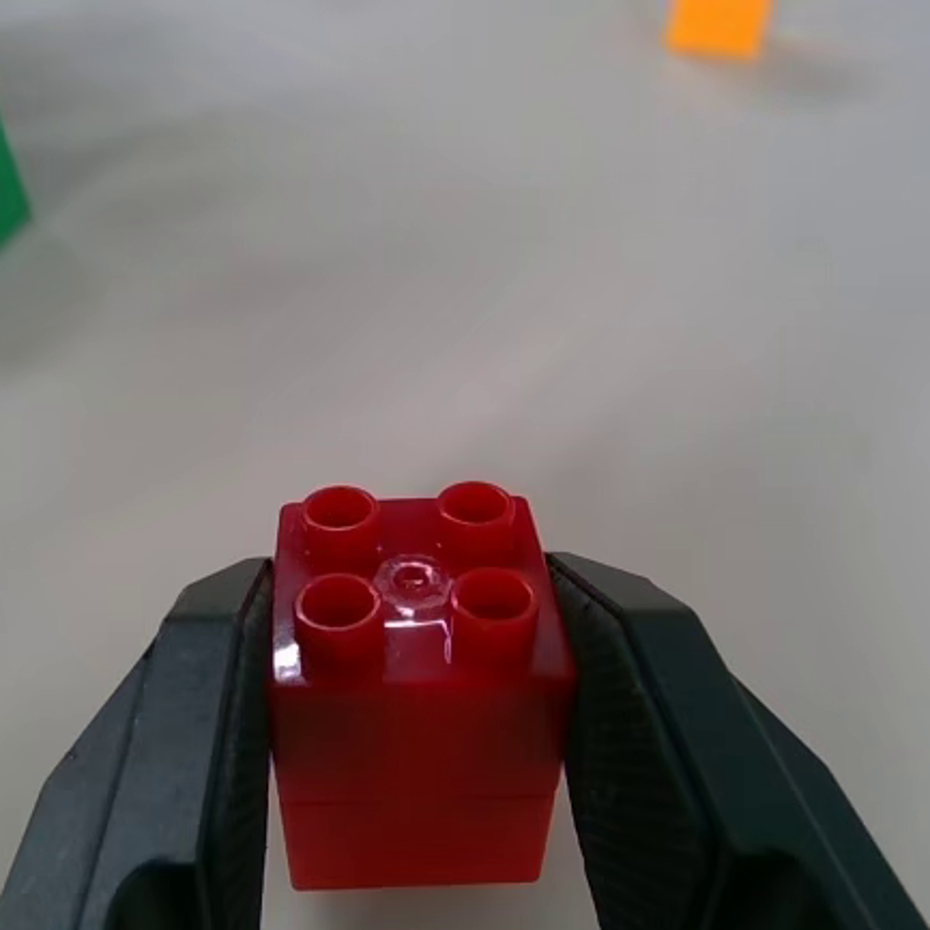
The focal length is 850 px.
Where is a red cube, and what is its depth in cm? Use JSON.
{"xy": [422, 660], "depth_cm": 8.3}
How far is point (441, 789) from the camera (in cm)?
8.9
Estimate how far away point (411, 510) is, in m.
0.101
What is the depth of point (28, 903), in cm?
5.5
